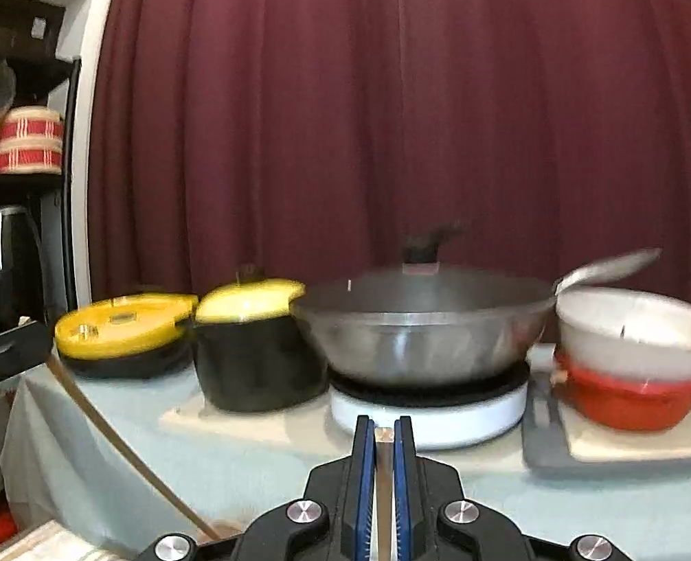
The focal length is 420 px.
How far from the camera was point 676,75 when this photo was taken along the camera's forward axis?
0.584 m

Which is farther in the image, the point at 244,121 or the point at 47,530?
the point at 244,121

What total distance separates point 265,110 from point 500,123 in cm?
54.2

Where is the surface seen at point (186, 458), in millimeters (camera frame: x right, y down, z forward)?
(-214, 226, 493)

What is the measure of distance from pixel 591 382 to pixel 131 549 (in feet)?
2.322

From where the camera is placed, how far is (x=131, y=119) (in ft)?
3.501

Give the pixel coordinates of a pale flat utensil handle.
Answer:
(384,500)

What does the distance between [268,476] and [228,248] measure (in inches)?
26.06

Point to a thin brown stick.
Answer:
(130, 452)

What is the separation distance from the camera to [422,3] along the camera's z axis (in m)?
0.745

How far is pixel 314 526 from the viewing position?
0.073 m

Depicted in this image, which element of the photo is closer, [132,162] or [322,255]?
[322,255]

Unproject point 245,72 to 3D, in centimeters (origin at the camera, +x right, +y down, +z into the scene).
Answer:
(-26.1, -53.1, 96.7)

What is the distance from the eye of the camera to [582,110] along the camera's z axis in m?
0.685

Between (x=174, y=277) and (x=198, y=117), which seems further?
(x=174, y=277)

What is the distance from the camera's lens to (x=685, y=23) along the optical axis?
51.5 cm

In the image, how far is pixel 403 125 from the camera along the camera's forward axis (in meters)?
0.815

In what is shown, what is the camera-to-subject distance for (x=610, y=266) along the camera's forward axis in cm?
50.5
